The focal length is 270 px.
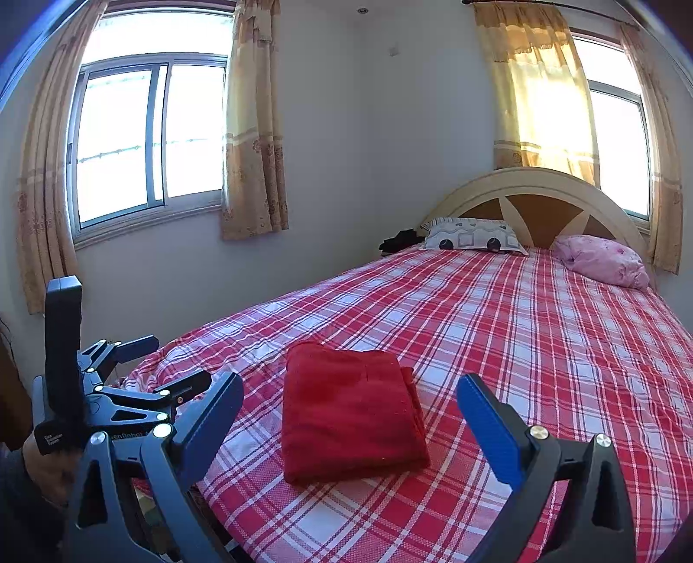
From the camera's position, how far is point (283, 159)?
142.1cm

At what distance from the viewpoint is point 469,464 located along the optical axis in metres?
0.271

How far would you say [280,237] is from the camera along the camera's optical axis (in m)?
1.604

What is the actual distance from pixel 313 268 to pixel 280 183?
26.01 inches

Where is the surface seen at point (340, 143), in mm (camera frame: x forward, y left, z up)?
(1809, 66, 1202)

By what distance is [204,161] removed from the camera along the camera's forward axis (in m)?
1.194

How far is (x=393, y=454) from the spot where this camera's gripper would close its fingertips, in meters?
0.206

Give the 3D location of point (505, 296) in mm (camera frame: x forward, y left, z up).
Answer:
(758, -509, 5)

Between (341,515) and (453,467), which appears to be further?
(453,467)

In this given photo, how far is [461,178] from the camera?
167.6 centimetres

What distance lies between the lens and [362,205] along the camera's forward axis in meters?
2.139

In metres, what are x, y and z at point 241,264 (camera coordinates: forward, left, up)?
(1.448, 0.622, 0.198)

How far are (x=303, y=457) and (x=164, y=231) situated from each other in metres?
1.305

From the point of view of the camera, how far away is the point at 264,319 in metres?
0.678

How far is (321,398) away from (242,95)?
5.051 feet

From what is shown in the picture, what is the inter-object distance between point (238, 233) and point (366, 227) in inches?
47.93

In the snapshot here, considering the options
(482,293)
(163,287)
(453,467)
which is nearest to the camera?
(453,467)

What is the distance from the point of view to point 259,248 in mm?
1514

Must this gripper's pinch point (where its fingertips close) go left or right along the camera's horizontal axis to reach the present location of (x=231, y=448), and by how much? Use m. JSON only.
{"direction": "left", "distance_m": 0.168}

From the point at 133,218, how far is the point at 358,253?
1720 millimetres

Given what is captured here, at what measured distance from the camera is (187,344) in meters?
0.551

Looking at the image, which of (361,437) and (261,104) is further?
(261,104)

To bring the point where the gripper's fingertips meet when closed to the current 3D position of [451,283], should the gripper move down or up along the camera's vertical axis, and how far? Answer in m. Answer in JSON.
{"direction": "up", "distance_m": 0.092}

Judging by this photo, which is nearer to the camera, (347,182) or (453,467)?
(453,467)

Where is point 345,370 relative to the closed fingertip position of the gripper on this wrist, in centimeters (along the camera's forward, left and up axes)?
(28.6, 0.6, -7.8)

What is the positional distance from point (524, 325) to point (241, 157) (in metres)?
1.454

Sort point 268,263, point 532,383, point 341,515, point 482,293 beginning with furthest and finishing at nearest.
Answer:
point 268,263 → point 482,293 → point 532,383 → point 341,515
